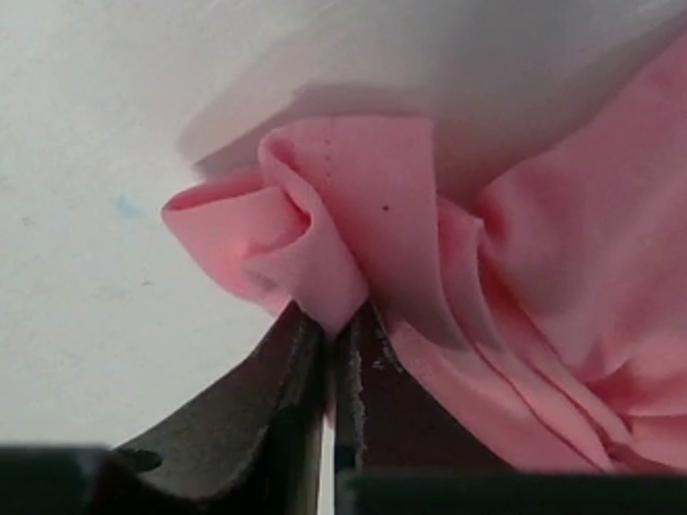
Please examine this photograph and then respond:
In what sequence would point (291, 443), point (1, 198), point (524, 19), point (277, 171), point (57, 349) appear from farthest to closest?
point (57, 349) → point (1, 198) → point (277, 171) → point (524, 19) → point (291, 443)

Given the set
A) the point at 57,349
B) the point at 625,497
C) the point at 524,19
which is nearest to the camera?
the point at 625,497

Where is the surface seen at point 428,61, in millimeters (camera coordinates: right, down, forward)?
(14, -31, 128)

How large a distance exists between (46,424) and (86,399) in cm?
2.3

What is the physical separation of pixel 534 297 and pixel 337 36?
0.199 feet

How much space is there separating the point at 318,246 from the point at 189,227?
1.31 inches

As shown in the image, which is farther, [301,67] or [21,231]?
[21,231]

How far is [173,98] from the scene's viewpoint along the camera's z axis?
5.58 inches

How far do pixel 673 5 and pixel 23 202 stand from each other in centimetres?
12.8

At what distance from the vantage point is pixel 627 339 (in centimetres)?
15.5

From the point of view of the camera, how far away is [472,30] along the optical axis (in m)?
0.122

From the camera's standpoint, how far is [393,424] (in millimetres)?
88

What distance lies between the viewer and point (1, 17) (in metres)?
0.135

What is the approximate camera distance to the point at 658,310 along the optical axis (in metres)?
0.149

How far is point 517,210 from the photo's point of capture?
0.140 metres

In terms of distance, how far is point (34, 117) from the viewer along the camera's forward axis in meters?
0.150

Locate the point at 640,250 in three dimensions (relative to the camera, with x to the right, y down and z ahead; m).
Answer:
(0.052, -0.001, 0.141)

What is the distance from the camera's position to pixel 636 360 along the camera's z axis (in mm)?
159

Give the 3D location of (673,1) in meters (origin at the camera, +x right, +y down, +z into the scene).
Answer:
(0.047, -0.037, 0.113)

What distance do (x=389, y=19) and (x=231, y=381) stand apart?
0.060 meters

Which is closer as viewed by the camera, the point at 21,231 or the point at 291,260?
the point at 291,260

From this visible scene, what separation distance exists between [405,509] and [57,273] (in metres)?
0.164

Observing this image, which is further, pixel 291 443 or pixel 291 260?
pixel 291 260
